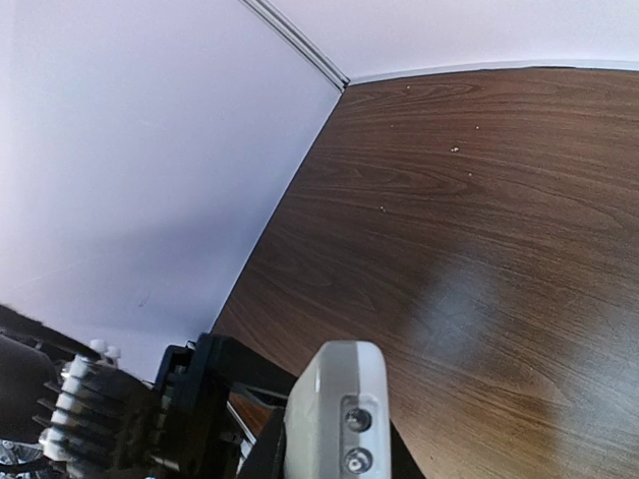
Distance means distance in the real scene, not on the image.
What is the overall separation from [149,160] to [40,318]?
1.292 feet

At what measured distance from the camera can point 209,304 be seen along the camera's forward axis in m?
0.74

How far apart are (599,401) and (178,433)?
334mm

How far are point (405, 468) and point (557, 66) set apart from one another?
1.852ft

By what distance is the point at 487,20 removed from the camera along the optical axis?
1.406 ft

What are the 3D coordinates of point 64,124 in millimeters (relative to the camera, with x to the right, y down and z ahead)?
(-464, -209, 485)

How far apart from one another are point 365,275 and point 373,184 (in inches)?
6.20

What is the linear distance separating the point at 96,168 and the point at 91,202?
0.07 meters

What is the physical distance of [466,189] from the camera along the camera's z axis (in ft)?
1.39

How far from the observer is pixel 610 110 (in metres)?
0.31

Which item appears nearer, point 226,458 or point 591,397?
point 226,458

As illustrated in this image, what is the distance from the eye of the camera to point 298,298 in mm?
553

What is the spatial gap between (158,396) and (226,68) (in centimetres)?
68.6

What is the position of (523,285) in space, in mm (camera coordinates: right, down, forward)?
(217, 49, 322)

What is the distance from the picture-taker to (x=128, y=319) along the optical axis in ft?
2.08

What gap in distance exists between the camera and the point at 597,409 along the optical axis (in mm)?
214

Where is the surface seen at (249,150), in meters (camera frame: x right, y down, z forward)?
(-0.151, -0.194, 0.724)

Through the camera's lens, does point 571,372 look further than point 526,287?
No

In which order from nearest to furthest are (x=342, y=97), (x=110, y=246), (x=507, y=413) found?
(x=507, y=413) → (x=110, y=246) → (x=342, y=97)

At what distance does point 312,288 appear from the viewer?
0.54 meters

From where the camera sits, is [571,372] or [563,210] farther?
[563,210]

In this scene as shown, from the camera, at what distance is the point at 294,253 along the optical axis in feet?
2.00

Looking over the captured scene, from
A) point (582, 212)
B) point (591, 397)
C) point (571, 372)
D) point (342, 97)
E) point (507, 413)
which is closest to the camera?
point (591, 397)
